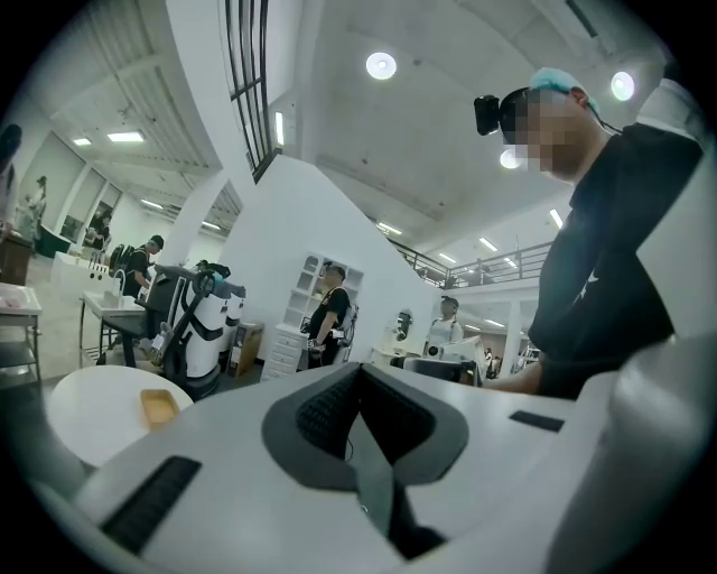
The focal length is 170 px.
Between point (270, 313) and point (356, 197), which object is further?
point (356, 197)

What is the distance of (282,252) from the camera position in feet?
8.147

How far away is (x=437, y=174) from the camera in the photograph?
4.325 m

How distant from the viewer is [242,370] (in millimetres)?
1733

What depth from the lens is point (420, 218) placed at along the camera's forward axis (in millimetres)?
6540

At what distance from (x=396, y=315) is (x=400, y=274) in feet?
2.553

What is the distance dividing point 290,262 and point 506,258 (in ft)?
19.640

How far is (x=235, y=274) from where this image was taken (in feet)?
7.340

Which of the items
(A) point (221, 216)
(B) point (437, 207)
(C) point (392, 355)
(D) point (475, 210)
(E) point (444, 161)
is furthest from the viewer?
(B) point (437, 207)

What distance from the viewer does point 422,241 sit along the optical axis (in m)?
7.517

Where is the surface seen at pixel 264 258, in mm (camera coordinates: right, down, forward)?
(-1454, -393, 2394)

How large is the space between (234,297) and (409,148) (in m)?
5.256

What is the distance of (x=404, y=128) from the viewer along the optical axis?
10.733ft

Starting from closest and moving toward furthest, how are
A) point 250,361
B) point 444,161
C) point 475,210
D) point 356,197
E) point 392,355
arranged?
point 250,361 < point 392,355 < point 444,161 < point 475,210 < point 356,197

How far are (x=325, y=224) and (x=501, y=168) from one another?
471.8 centimetres

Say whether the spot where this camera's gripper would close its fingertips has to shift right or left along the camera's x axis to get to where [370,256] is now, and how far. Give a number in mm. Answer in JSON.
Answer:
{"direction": "right", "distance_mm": 182}

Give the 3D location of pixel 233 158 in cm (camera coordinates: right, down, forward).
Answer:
(-164.7, -164.3, 160.4)

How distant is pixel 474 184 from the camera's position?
4051mm

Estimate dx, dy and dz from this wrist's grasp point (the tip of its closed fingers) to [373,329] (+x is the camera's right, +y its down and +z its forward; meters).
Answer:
(0.232, 0.715, 2.701)

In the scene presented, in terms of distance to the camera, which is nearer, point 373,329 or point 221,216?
point 373,329

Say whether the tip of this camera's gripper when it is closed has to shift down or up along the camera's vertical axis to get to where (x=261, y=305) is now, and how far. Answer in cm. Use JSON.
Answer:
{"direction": "down", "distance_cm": 26.7}

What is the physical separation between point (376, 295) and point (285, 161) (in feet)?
10.209

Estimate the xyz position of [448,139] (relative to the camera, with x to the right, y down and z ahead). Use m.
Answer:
(2.208, -3.582, 3.143)

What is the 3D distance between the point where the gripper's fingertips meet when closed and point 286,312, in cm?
247.9

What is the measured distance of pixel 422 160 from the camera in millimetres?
4058

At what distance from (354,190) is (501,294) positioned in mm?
6040

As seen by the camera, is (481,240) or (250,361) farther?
(481,240)
